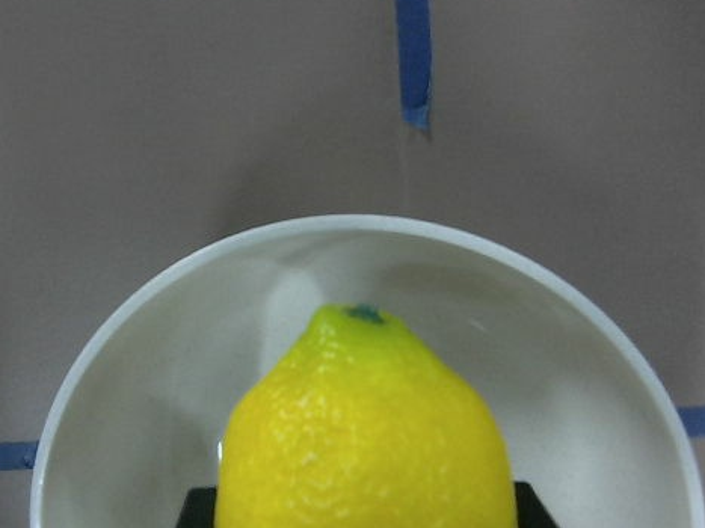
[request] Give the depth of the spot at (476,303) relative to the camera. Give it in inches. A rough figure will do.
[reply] Its depth is about 9 inches.
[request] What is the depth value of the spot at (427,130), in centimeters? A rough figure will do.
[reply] Approximately 22 centimeters.
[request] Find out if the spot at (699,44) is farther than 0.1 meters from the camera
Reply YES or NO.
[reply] YES.
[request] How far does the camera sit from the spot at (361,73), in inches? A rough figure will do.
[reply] Roughly 8 inches.
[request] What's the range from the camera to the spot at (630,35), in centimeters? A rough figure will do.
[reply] About 21 centimeters from the camera.
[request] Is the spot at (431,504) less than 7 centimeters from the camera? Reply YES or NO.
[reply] NO.
